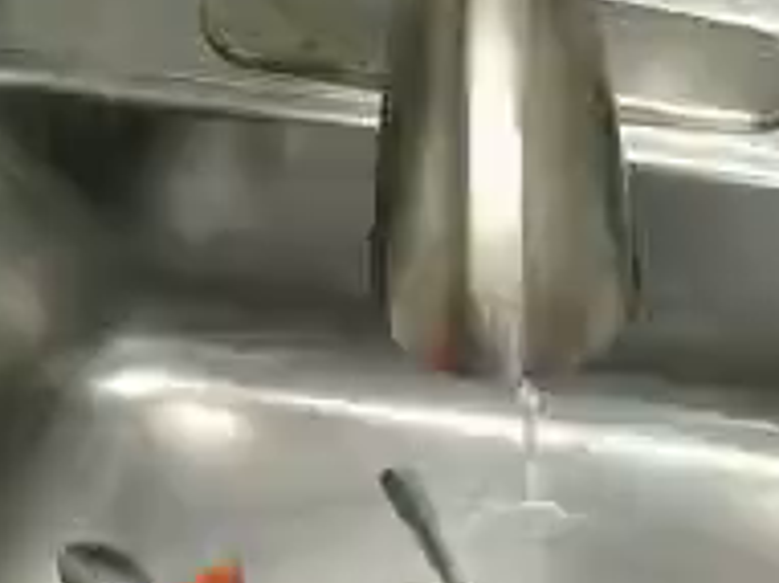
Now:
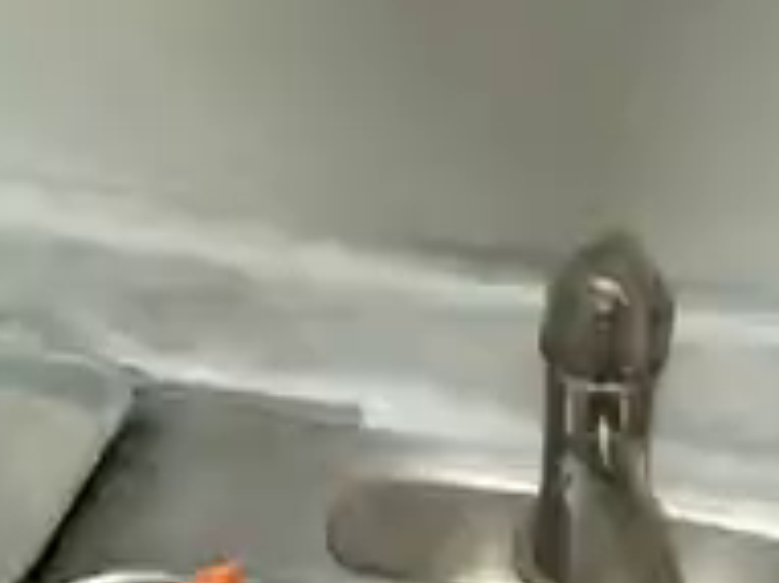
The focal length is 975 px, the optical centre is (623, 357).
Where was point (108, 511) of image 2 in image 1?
out of view
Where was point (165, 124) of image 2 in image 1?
out of view
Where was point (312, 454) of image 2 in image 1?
out of view
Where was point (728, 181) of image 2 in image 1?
out of view
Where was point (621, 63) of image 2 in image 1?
out of view
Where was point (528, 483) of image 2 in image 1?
out of view
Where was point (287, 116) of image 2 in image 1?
out of view
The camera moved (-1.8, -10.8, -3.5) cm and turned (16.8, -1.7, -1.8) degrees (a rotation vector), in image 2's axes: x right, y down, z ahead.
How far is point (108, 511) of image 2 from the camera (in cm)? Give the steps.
In image 1: out of view, so can't triangulate
Depth by eye ≈ 48.2 cm
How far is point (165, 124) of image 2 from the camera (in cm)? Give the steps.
In image 1: out of view, so can't triangulate
Depth by eye ≈ 46.0 cm
